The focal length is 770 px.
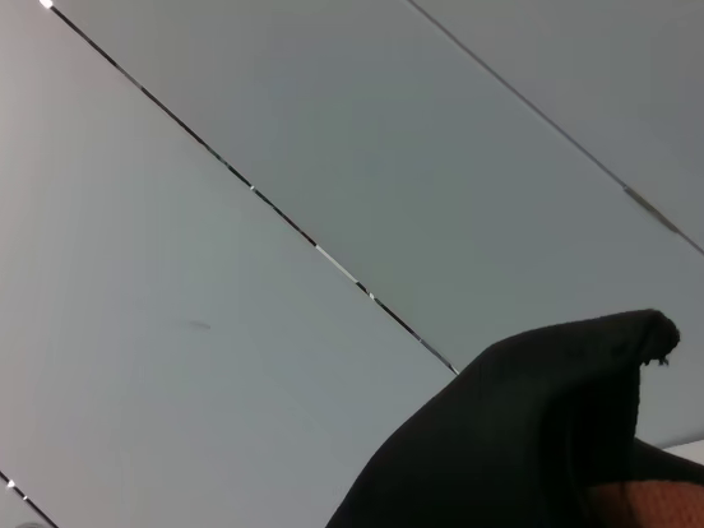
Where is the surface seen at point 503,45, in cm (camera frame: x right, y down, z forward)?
(10.8, -15.6, 55.3)

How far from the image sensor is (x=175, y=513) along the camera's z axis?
792 millimetres

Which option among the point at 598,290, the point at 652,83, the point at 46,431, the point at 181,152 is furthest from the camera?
the point at 181,152

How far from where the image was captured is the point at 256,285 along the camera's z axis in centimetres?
89.4

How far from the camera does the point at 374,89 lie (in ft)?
2.209

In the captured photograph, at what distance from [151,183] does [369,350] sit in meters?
0.320

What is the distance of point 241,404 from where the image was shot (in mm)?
846

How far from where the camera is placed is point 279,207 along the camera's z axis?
91.6 centimetres

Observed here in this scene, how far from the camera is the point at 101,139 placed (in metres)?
0.906

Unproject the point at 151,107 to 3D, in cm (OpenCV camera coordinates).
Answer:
(-24.1, -18.8, 93.5)

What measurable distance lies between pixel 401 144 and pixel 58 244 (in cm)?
40.6

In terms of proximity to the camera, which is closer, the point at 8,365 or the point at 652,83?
the point at 652,83

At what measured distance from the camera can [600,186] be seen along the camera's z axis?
58.1cm

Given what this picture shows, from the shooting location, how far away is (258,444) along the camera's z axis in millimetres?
836

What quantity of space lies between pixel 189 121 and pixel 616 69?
554 mm

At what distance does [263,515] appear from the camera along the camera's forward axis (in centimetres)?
81.3

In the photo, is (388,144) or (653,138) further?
(388,144)

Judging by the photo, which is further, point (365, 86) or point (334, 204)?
point (334, 204)

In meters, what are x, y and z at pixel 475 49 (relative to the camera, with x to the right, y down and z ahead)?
(0.091, -0.159, 0.573)

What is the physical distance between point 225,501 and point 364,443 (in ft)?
0.537

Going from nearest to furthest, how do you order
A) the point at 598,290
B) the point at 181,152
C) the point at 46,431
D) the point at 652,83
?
the point at 652,83 → the point at 598,290 → the point at 46,431 → the point at 181,152

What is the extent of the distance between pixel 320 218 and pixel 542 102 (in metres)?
0.363

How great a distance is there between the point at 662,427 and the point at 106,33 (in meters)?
0.737
